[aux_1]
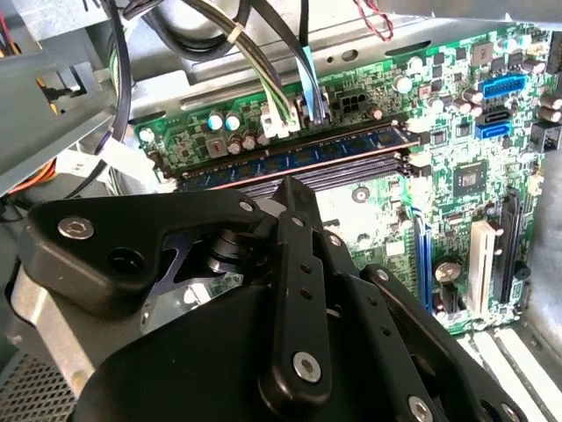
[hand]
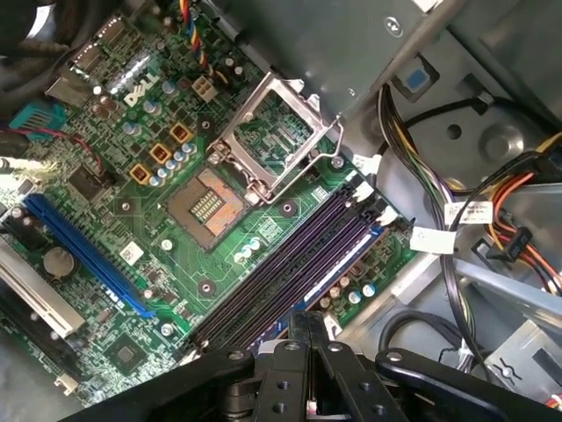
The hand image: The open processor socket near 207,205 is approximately 40 millimetres in width.
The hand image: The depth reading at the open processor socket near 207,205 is 226 millimetres.
